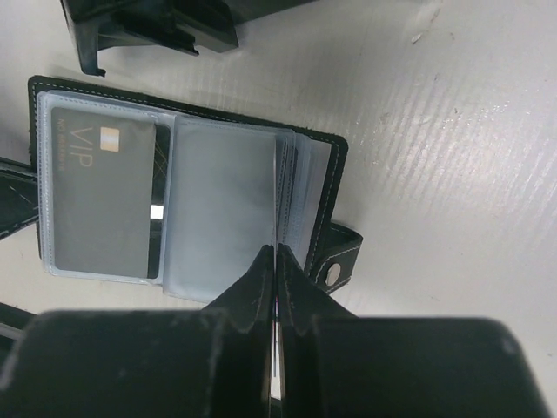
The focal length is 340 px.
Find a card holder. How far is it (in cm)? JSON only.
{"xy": [297, 163], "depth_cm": 15.3}
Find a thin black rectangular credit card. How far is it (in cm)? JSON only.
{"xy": [109, 158], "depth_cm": 16.5}
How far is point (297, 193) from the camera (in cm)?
15.7
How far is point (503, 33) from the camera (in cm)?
13.2
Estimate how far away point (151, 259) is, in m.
0.18
